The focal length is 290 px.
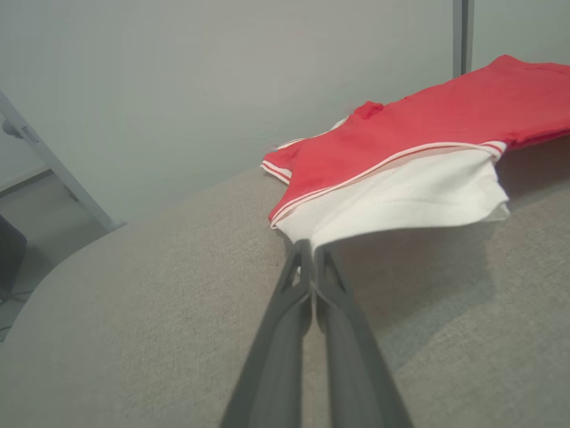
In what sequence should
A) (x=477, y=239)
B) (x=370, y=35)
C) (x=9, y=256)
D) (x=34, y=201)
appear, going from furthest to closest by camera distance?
1. (x=34, y=201)
2. (x=9, y=256)
3. (x=370, y=35)
4. (x=477, y=239)

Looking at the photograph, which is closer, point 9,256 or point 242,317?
point 242,317

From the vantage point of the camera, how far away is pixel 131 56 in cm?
56.1

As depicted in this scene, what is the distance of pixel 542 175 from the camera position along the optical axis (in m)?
0.214

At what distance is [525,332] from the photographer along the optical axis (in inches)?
5.69

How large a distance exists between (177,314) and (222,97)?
1.659 feet

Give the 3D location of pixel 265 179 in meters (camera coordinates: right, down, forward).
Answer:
(-0.025, -0.043, 0.375)

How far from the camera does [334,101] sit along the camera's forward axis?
68.5cm

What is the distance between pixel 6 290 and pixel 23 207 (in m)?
1.121

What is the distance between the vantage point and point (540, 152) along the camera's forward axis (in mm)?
232

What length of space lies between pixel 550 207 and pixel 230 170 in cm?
62.9

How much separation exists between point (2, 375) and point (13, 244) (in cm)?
151.6

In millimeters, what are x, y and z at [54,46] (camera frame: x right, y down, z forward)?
(-398, -290, 530)

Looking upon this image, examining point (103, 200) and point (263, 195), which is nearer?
point (263, 195)

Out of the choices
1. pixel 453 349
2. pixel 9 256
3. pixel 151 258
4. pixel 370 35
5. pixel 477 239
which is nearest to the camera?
pixel 453 349

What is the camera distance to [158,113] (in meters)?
0.622

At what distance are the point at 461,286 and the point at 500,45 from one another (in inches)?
33.49

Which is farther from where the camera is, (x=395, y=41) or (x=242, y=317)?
(x=395, y=41)

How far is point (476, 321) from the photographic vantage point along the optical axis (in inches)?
6.20

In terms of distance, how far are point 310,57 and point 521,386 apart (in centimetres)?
65.4

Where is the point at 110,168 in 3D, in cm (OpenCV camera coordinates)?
(-37.6, -9.7, 66.3)

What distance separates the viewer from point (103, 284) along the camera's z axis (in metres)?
0.327

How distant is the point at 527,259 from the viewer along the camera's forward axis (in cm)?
17.1
